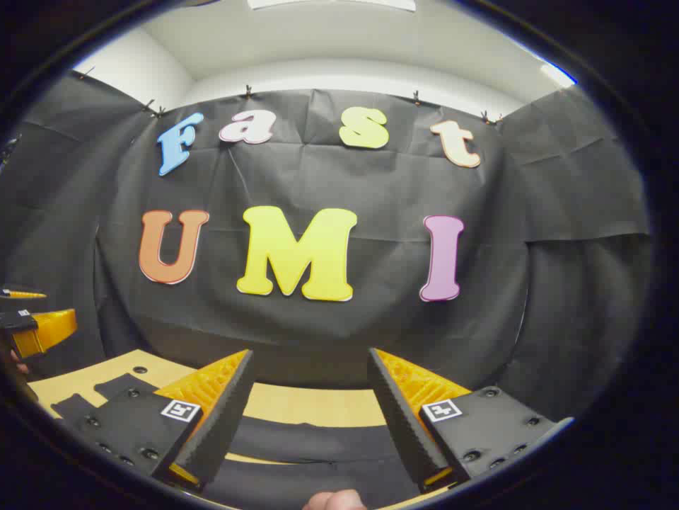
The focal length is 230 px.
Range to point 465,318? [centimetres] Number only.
61.3
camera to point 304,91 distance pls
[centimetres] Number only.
65.4
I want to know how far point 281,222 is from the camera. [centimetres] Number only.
60.8
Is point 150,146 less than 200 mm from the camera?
no
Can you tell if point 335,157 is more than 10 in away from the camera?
yes
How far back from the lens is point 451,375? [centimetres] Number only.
60.2
